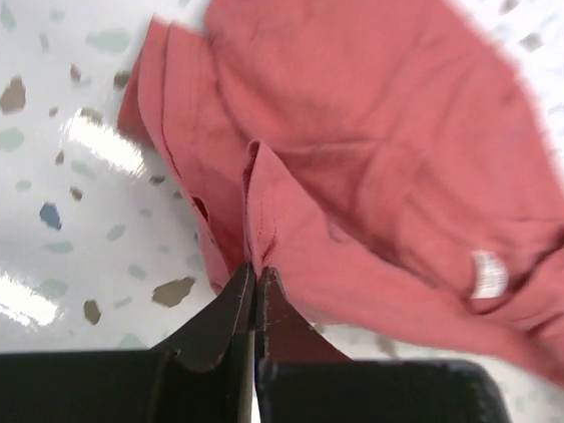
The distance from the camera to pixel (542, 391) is 13.1 inches.
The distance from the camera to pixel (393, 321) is 9.8 inches.
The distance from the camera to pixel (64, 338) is 8.3 inches.
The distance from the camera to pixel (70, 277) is 8.4 inches.
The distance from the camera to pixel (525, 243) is 10.9 inches.
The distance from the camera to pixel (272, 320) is 3.6 inches.
